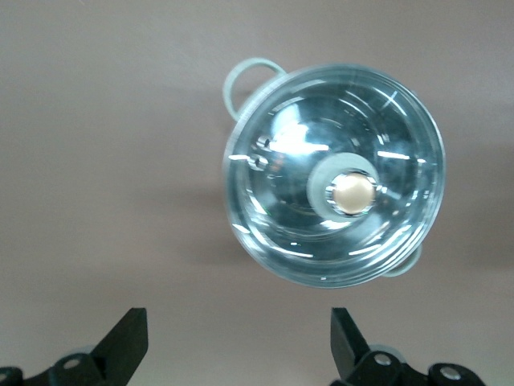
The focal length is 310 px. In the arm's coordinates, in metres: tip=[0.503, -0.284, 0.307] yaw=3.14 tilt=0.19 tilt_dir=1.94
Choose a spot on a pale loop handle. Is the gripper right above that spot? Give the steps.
Pale loop handle: at (254, 62)
Going straight down, the gripper lands at: (238, 210)
Offset right in the image ≈ 0.022 m
Offset up in the image ≈ 0.152 m
Image right, in the arm's axes = (cos(yaw), sin(yaw)) = (cos(3.14), sin(3.14)) = (-1.000, 0.002)
Image up, in the arm's axes = (-sin(yaw), cos(yaw)) = (-0.002, -1.000)
Move = offset right × image right + offset up × image up = 0.022 × (-1.000, 0.002) + 0.152 × (-0.002, -1.000) = (-0.022, -0.152) m
Goal = tip + move = (0.503, -0.284) + (-0.022, -0.152) = (0.481, -0.436) m
Distance to move = √((-0.022)² + (-0.152)²) = 0.154 m
Lined up (within 0.02 m)? 0.154 ≥ 0.02, so no
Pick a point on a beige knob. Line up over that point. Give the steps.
Beige knob: at (354, 189)
Going straight down, the gripper lands at: (238, 210)
Offset right in the image ≈ 0.104 m
Offset up in the image ≈ 0.035 m
Image right, in the arm's axes = (cos(yaw), sin(yaw)) = (cos(3.14), sin(3.14)) = (-1.000, 0.002)
Image up, in the arm's axes = (-sin(yaw), cos(yaw)) = (-0.002, -1.000)
Move = offset right × image right + offset up × image up = 0.104 × (-1.000, 0.002) + 0.035 × (-0.002, -1.000) = (-0.104, -0.035) m
Goal = tip + move = (0.503, -0.284) + (-0.104, -0.035) = (0.399, -0.319) m
Distance to move = √((-0.104)² + (-0.035)²) = 0.110 m
Lined up before the move (within 0.02 m)? 0.110 ≥ 0.02, so no
